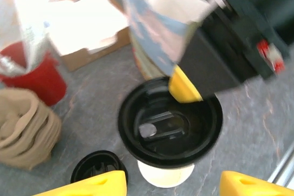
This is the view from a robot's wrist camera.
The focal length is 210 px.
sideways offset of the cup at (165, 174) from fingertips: Left 1 centimeter
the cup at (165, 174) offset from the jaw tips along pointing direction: 16 centimeters
